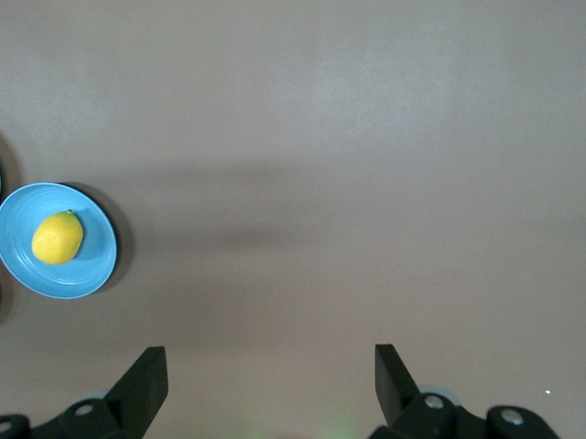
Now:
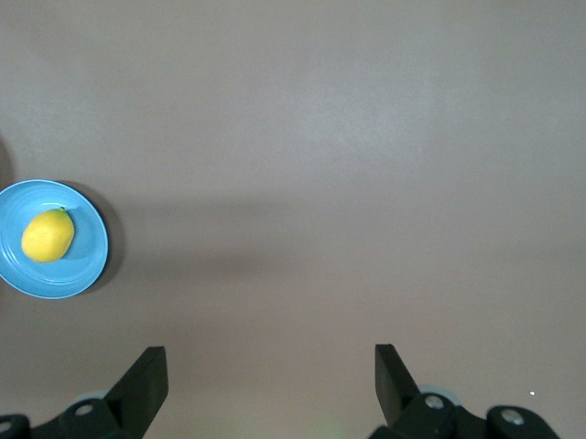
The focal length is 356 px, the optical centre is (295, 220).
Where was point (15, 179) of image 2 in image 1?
[22, 182]
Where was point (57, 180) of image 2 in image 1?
[63, 182]
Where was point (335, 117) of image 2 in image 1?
[345, 112]
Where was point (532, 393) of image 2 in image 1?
[547, 392]
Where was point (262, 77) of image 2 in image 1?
[267, 71]
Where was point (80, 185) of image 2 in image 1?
[86, 186]
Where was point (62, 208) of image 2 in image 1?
[70, 211]
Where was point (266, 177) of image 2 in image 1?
[274, 176]
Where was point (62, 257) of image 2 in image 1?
[73, 258]
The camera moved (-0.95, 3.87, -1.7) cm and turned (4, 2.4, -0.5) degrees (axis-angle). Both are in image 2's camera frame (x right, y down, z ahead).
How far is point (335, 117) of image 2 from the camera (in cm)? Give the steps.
Match in image 1: (345, 112)
Lens distortion: small
Without the rotation = (345, 112) rotated by (-4, -2.4, 0.5) degrees = (330, 139)
Disparity in y = 139 - 117 = 22 px
Pixels from centre = 139 - 220 = -81 px
Depth = (focal length × move down - pixels from centre × move ahead) / disparity = (356 × 3.87 - (-81) × (-1.7)) / 22 = (1377.72 - 137.7) / 22 = 1240.02 / 22 = 56.4 cm
